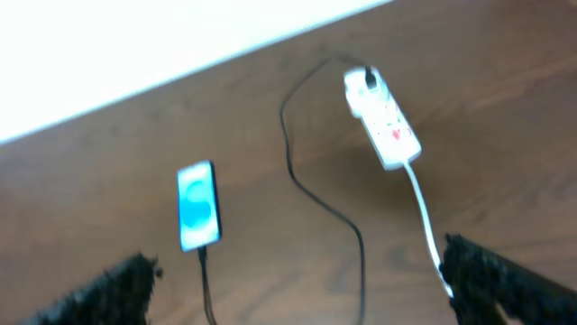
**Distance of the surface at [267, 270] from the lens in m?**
0.443 metres

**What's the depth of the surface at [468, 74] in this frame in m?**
0.524 metres

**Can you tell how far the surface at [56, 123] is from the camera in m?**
0.767 metres

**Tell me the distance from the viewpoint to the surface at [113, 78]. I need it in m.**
0.696 metres

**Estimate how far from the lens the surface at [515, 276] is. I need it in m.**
0.066 metres

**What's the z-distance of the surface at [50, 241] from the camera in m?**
0.577 metres

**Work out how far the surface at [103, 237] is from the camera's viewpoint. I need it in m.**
0.549 metres

